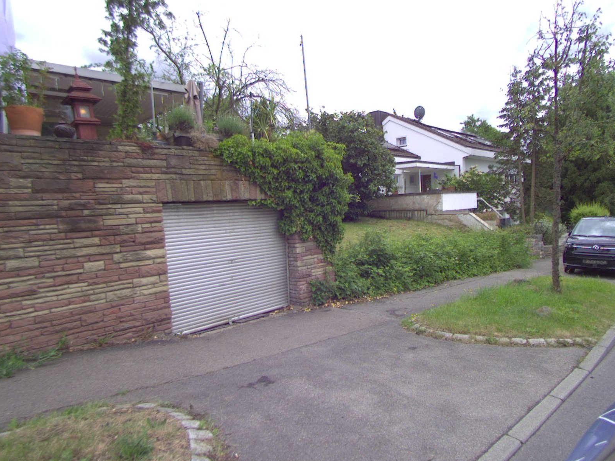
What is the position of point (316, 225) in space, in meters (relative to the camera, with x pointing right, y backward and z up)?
(0.17, -7.56, 0.10)

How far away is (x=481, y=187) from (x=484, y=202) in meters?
1.20

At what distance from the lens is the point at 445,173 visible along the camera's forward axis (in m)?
25.5

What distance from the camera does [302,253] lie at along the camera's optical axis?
7308 mm

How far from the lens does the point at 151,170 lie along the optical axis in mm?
5387

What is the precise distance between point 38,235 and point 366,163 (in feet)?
44.8

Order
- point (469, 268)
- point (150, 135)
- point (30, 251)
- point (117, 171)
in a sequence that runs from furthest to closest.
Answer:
point (469, 268)
point (150, 135)
point (117, 171)
point (30, 251)

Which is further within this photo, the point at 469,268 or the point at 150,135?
the point at 469,268

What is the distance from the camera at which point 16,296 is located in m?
4.28

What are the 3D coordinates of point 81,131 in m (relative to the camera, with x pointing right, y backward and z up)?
(-2.88, -4.85, 1.22)

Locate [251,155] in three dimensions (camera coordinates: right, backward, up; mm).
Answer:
(-936, -6409, 1204)

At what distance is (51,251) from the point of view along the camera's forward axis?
452cm

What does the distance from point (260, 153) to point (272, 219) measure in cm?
126

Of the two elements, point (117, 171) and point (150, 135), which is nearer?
point (117, 171)

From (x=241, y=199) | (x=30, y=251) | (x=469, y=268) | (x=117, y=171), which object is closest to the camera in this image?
(x=30, y=251)

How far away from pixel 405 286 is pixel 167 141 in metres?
6.05

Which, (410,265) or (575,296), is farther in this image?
(410,265)

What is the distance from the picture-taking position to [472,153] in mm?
24738

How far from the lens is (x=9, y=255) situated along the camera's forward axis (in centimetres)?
422

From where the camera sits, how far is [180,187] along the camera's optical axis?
18.6ft

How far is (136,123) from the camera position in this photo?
5830mm

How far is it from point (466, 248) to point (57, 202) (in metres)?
10.5

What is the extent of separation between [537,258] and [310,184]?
1430 centimetres
